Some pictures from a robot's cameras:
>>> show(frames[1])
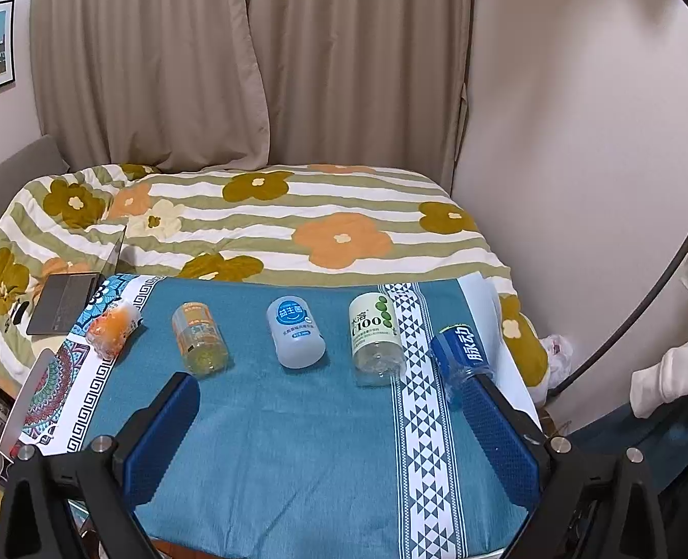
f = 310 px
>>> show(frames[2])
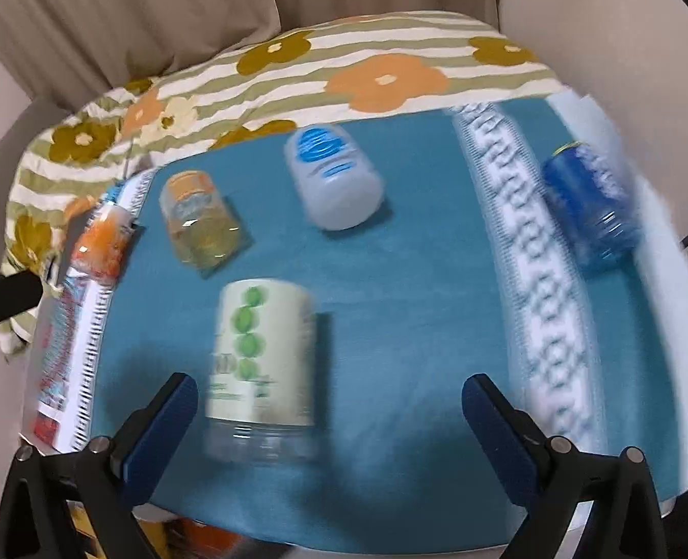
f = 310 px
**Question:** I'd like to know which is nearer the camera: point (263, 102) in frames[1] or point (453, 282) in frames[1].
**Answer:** point (453, 282) in frames[1]

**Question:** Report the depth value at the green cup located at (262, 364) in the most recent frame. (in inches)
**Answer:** 6.2 inches

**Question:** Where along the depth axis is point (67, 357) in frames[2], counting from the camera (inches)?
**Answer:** 10.4 inches

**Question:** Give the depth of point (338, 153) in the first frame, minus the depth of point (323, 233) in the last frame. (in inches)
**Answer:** 45.8 inches

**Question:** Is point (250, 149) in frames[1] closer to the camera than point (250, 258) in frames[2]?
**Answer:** nope

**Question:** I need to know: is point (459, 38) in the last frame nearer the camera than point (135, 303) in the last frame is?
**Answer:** nope

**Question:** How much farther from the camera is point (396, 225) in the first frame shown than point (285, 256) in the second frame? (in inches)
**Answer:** 28.9 inches

